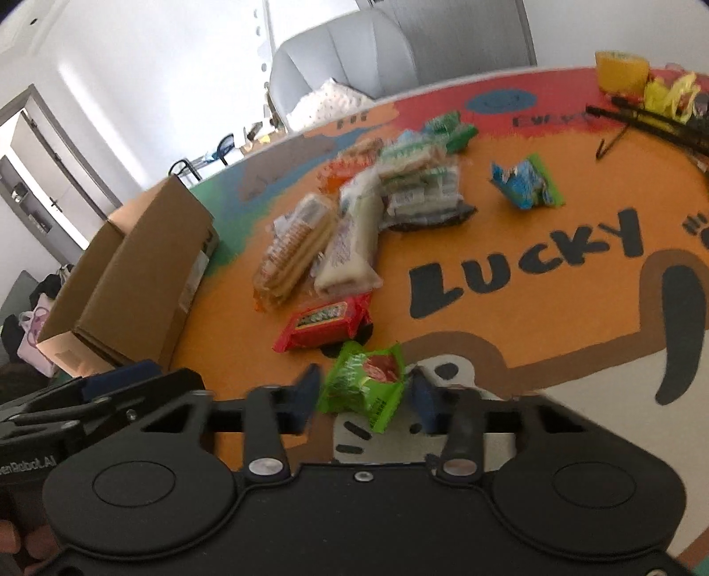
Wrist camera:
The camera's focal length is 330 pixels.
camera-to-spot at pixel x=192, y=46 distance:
141.6 cm
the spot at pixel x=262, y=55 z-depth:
144.8 cm
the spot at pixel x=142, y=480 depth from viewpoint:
4.4 cm
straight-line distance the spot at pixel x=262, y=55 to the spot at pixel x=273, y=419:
201.2 cm
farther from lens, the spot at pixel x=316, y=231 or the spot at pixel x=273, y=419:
the spot at pixel x=316, y=231
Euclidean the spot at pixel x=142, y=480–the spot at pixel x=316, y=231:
20.3 cm
